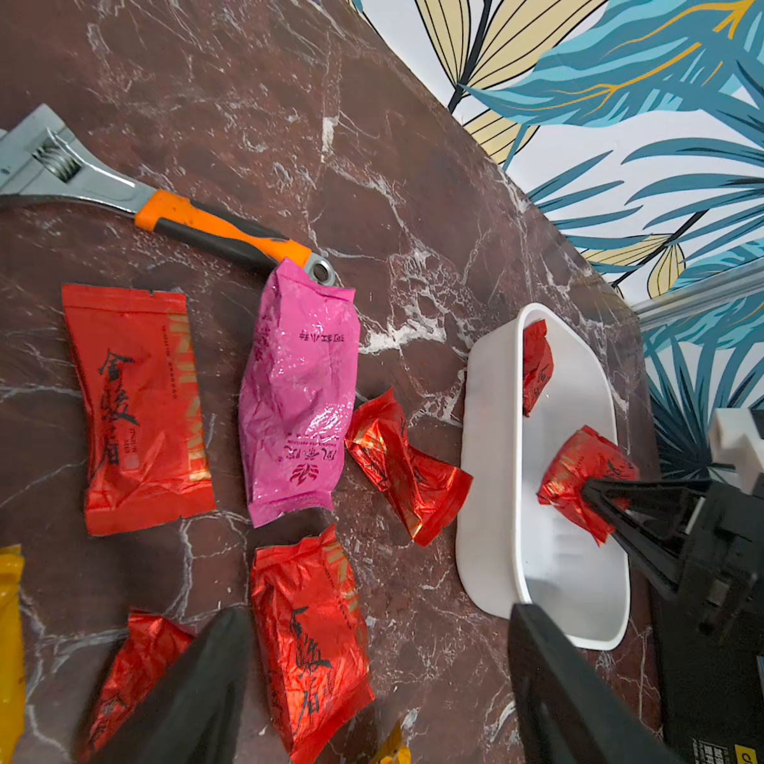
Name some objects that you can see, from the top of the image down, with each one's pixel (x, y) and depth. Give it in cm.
1. pink foil packet: [297, 395]; 22.7 cm
2. white plastic container: [512, 548]; 27.3 cm

